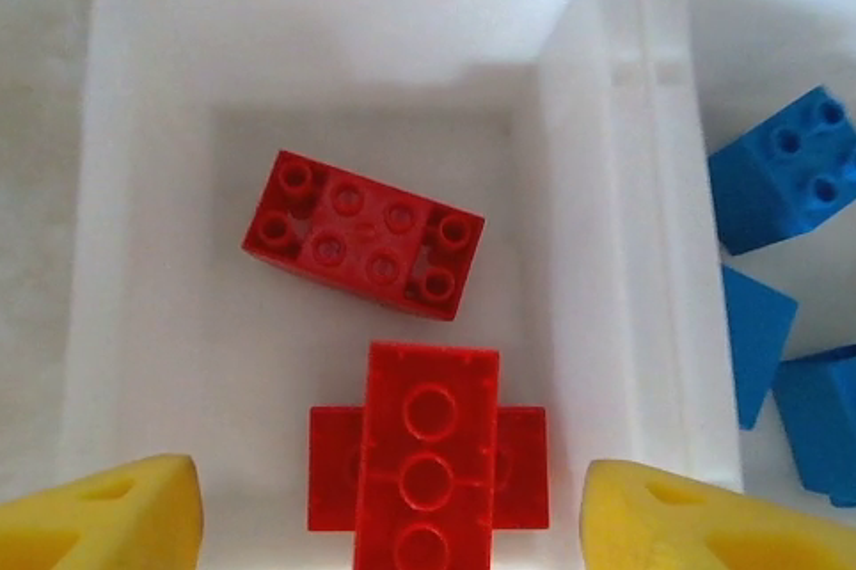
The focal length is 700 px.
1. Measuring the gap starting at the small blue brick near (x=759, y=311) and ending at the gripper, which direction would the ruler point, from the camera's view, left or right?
left
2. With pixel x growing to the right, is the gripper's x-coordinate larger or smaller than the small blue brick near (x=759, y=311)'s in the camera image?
smaller
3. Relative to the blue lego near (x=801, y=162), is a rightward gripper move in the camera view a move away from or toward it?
toward
